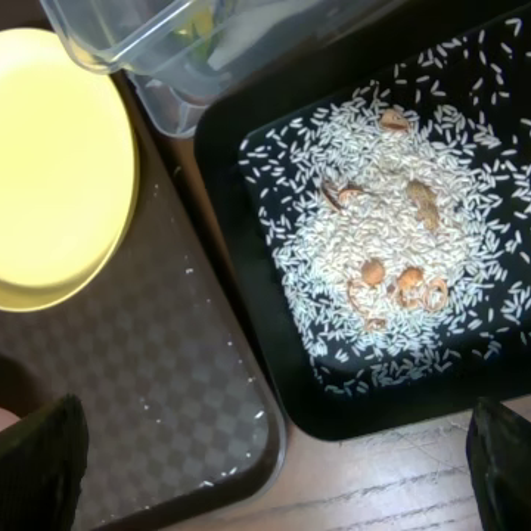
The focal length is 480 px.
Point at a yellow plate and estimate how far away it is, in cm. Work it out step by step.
Pixel: (25, 161)
Edges: (24, 28), (24, 310)
Size in the image = 310 - 28 = 282 px
Real size: about 18.7 cm
Depth = focal length * real size / size in the image = 480 * 18.7 / 282 = 31.8 cm
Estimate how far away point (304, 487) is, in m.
0.29
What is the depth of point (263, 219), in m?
0.29
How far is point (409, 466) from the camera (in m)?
0.27
